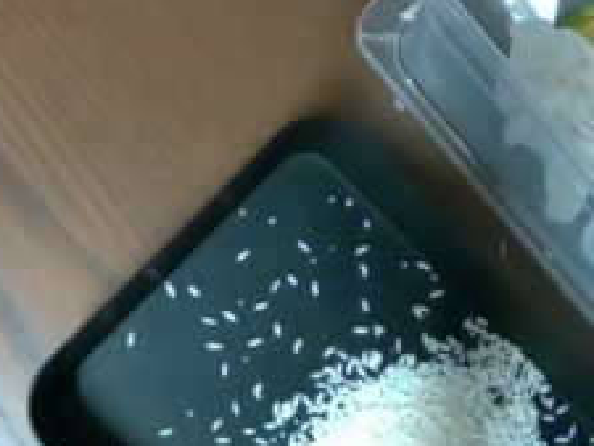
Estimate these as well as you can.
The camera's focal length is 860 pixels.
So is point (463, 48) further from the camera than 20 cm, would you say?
yes
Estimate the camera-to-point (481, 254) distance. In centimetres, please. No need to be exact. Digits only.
42
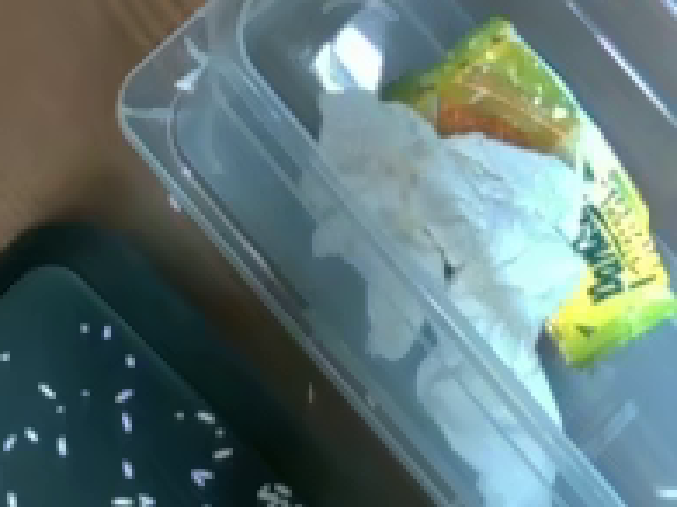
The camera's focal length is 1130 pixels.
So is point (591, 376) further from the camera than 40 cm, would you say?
yes
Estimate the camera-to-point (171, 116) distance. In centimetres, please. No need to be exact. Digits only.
43
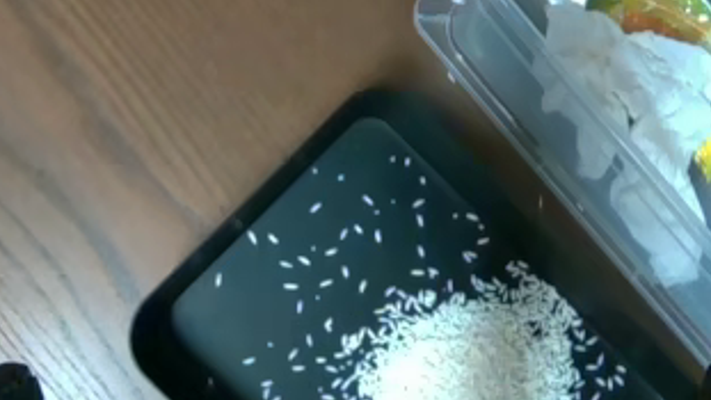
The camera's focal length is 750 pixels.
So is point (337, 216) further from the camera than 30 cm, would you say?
yes
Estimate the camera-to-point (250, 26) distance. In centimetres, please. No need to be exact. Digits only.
41
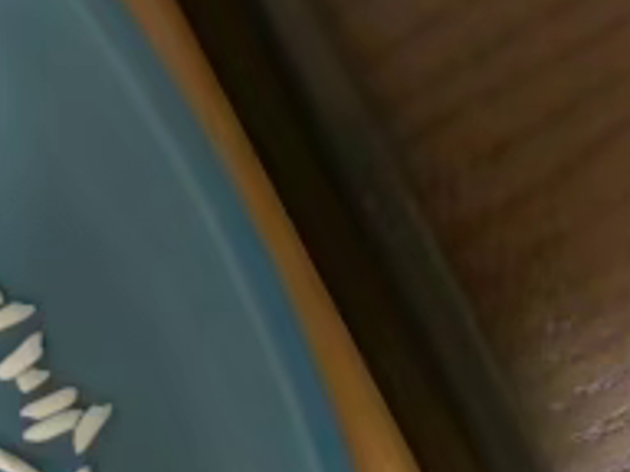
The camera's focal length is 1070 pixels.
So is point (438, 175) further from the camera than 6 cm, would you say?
yes
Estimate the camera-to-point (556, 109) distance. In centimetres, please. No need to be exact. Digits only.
11
